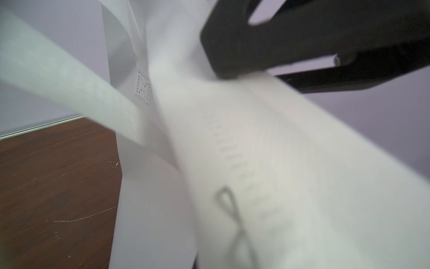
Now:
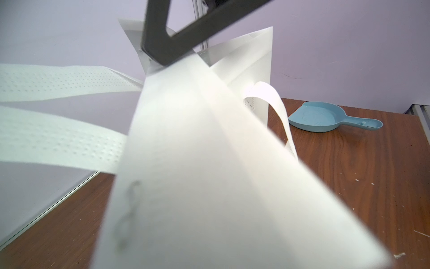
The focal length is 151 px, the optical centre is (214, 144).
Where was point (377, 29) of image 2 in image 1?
[341, 98]
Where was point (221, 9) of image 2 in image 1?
moved
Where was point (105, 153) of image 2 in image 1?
moved
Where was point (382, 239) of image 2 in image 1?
out of view
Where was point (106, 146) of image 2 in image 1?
moved
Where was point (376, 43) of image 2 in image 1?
[337, 109]
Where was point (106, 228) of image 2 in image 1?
moved
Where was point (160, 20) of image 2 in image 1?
moved
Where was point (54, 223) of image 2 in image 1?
out of view
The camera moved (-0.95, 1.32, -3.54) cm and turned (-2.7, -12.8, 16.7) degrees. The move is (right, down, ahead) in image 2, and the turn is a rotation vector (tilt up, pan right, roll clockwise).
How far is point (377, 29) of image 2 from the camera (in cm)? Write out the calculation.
Same point in image 1: (341, 98)
Lens distortion: small, but non-square pixels can throw off triangulation
Depth by eye ≈ 38.4 cm
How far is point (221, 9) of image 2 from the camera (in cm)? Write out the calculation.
Same point in image 1: it moved, so can't triangulate
Depth by eye ≈ 8.2 cm
